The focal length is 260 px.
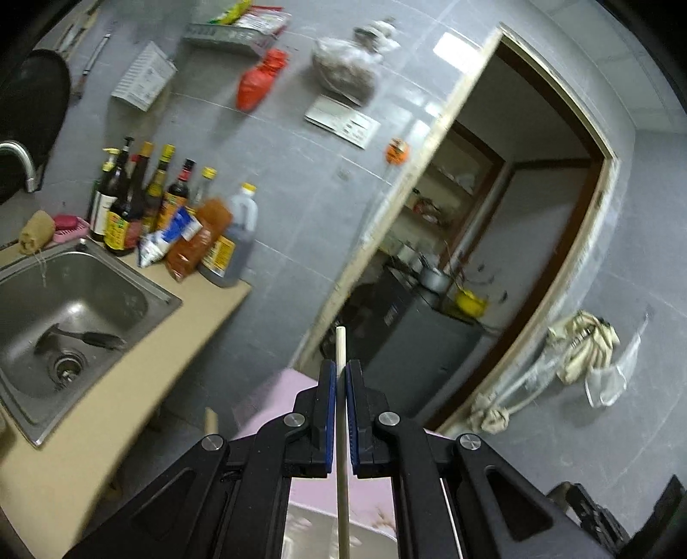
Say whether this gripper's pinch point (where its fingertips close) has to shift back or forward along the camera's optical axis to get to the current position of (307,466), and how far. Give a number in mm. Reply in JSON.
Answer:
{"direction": "back", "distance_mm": 70}

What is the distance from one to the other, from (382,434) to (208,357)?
0.86m

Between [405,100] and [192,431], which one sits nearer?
[405,100]

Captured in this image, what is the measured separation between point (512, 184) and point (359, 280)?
1406mm

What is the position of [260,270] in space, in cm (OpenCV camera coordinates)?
(-21.2, -7.9, 68.9)

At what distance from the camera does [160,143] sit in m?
0.53

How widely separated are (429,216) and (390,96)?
1470 millimetres

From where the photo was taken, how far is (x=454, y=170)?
5.824ft

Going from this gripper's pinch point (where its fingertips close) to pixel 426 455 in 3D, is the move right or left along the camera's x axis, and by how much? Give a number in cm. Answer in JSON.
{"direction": "right", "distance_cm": 2.3}

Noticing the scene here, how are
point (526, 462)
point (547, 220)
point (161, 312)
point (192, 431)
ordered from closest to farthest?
point (161, 312) < point (526, 462) < point (192, 431) < point (547, 220)

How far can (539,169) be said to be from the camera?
1.22m

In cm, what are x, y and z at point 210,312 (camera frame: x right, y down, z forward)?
(-26.6, 2.6, 50.1)

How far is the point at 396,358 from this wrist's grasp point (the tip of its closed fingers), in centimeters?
114.9

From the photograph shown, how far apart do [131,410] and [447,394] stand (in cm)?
137.1

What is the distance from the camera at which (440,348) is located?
1218mm

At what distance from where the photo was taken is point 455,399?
3.303 ft

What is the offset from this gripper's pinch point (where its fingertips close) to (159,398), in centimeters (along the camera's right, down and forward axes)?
(-24.3, 9.9, 15.0)

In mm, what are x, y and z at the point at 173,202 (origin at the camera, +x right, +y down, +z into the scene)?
(-423, -249, 548)

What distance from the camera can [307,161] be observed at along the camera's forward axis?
58.6cm

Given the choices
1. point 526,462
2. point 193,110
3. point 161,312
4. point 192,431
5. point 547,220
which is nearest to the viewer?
point 161,312

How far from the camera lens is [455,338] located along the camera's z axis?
1.21 meters

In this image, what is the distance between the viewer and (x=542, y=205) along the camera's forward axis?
1.12 metres

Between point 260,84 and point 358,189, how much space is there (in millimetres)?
366

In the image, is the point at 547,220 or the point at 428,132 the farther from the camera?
the point at 547,220

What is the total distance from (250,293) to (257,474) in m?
0.70

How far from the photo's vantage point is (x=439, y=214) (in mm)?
1881

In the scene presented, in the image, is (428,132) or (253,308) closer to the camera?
(428,132)
